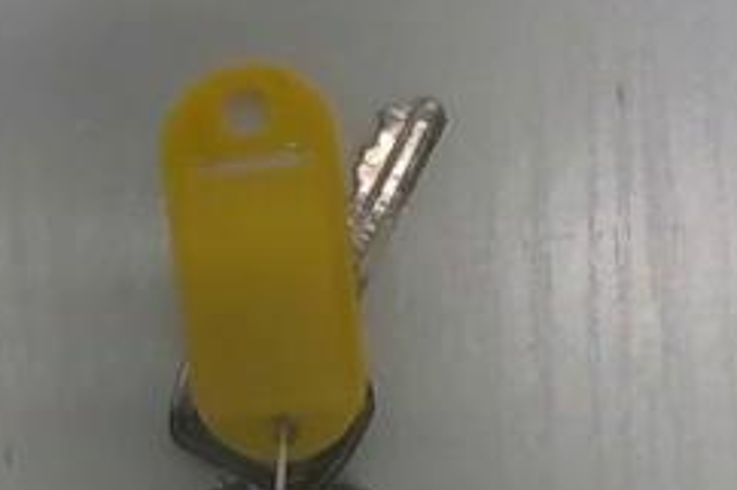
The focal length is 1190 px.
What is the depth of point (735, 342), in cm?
14.7
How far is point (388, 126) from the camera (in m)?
0.146
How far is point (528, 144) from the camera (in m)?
0.145
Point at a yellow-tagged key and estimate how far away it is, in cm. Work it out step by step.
Pixel: (269, 257)
Endpoints: (217, 467), (313, 90)
Span in pixels = √((313 - 217)² + (467 - 90)²) = 389 px
True span ≈ 4.8 cm
Depth = focal length · true span / span in pixels = 1190 · 4.8 / 389 = 14.7 cm
